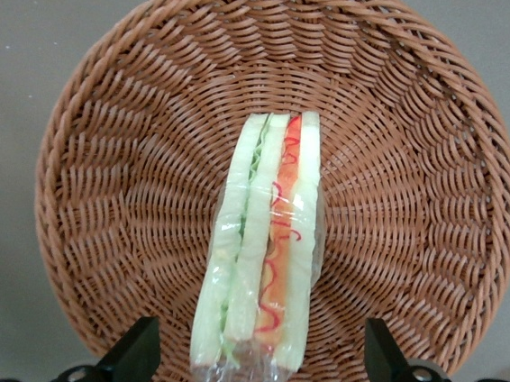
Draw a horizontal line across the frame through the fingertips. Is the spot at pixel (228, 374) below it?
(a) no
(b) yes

b

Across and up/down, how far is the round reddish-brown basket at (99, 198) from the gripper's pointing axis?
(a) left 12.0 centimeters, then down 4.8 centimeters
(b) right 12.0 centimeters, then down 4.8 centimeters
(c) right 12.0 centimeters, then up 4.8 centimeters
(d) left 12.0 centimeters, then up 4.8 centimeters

d

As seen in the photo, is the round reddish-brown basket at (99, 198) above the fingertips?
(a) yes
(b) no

a

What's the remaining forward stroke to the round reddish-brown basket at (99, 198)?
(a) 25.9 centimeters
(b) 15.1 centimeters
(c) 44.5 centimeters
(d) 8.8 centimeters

d

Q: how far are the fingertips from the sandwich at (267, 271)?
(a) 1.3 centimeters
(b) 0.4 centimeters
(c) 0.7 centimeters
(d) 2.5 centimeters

d

